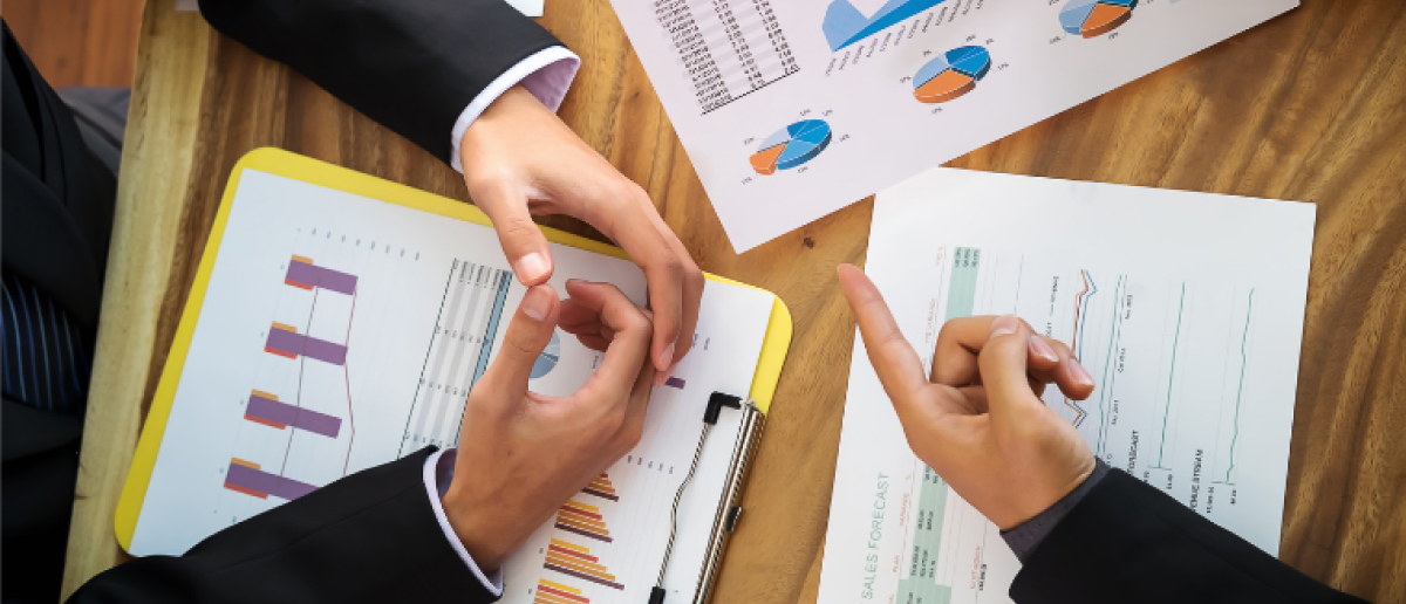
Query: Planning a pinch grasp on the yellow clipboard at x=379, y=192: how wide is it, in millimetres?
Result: 226
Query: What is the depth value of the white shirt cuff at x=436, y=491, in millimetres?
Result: 434
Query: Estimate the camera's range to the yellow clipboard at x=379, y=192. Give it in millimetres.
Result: 486
